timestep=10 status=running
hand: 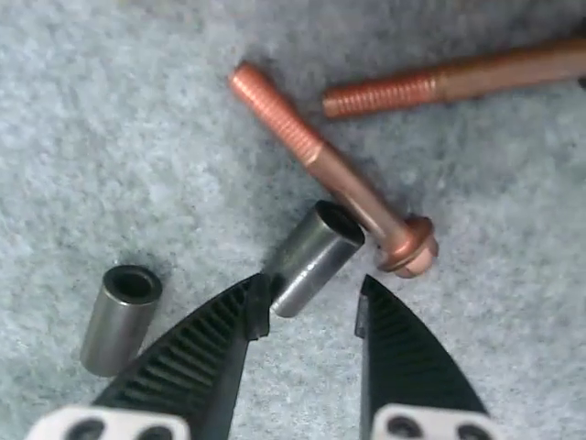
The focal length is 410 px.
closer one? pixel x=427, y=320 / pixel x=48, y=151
pixel x=48, y=151
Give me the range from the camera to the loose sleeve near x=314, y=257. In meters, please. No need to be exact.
0.11 m
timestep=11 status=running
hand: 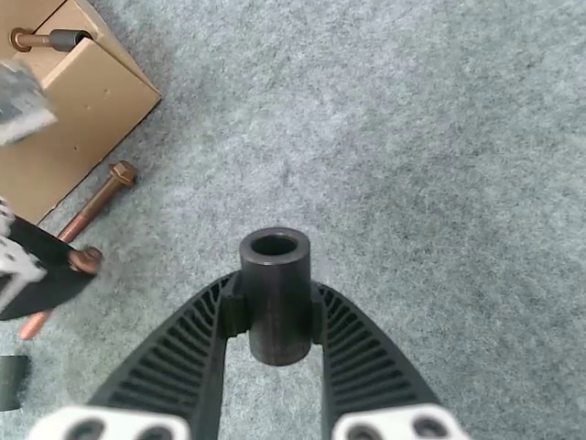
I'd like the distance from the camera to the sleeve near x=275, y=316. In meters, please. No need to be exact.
0.12 m
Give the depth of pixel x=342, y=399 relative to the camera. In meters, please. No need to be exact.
0.08 m
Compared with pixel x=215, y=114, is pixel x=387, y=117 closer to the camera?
yes
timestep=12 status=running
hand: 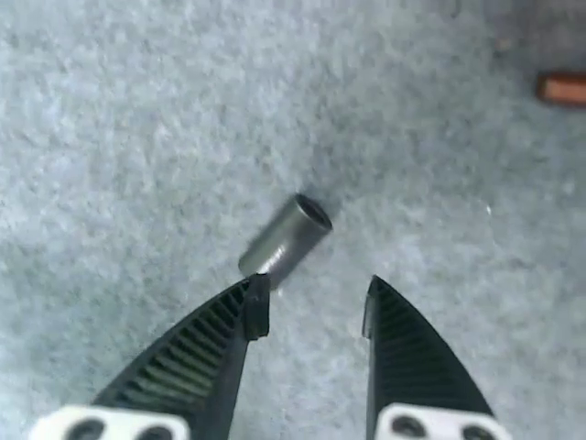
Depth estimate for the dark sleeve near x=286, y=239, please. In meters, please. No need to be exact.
0.14 m
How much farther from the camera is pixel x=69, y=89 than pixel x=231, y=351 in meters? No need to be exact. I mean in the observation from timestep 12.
0.05 m
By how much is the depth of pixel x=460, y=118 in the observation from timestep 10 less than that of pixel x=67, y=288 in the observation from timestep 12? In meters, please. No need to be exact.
0.06 m
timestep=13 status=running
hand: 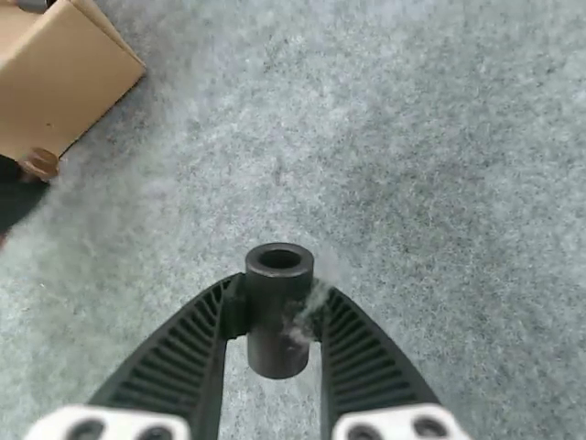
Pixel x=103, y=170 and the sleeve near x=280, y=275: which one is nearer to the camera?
the sleeve near x=280, y=275
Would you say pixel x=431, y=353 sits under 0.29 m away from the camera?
yes
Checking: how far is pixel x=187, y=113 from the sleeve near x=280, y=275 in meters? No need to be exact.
0.18 m
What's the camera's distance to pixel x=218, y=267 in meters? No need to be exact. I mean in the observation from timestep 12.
0.16 m
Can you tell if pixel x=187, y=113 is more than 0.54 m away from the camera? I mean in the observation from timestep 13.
no
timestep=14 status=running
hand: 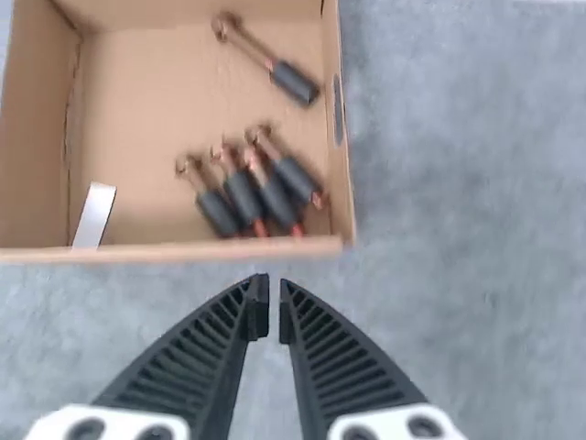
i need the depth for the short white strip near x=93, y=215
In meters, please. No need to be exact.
0.28 m
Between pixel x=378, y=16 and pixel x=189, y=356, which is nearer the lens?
pixel x=189, y=356
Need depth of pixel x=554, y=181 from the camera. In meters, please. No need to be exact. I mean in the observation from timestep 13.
0.19 m
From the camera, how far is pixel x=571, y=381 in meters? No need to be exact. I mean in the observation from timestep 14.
0.27 m
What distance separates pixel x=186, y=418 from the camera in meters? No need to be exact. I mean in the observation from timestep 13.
0.08 m
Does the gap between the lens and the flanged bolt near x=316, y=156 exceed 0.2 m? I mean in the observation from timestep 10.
no
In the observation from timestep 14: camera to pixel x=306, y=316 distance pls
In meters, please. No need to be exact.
0.11 m
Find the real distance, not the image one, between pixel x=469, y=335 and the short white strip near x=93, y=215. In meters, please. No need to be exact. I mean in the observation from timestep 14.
0.26 m
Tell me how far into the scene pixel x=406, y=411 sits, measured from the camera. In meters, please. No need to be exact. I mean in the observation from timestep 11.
0.08 m
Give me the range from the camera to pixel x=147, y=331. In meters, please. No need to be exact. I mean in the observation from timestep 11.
0.25 m
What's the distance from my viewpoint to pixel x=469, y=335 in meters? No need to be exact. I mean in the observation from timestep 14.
0.27 m
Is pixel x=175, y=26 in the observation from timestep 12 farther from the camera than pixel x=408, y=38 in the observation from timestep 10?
yes
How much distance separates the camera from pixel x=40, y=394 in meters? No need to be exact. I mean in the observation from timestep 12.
0.19 m
